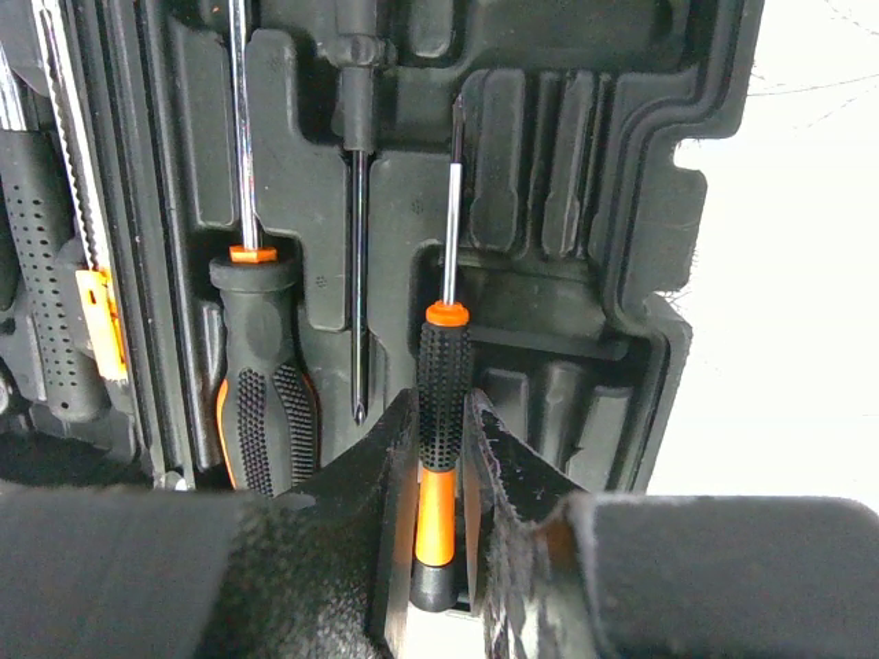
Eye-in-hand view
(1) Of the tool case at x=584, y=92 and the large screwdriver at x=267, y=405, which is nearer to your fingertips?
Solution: The large screwdriver is the closer one.
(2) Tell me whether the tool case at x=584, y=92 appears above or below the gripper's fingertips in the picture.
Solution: In the picture, the tool case at x=584, y=92 is above the gripper's fingertips.
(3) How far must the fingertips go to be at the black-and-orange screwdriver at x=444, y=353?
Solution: I'd put it at 0.8 inches.
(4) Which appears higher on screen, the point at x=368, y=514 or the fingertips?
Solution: The fingertips are higher in the frame.
